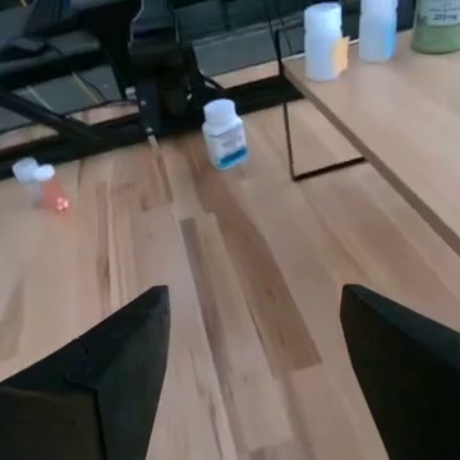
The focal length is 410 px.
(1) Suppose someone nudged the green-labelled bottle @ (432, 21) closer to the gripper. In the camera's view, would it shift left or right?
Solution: left
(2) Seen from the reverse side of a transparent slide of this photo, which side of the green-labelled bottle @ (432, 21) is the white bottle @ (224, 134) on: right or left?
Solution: right
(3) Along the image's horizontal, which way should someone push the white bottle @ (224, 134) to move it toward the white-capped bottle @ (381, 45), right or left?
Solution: right
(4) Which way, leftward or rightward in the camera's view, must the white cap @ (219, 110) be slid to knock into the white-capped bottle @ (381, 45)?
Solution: rightward
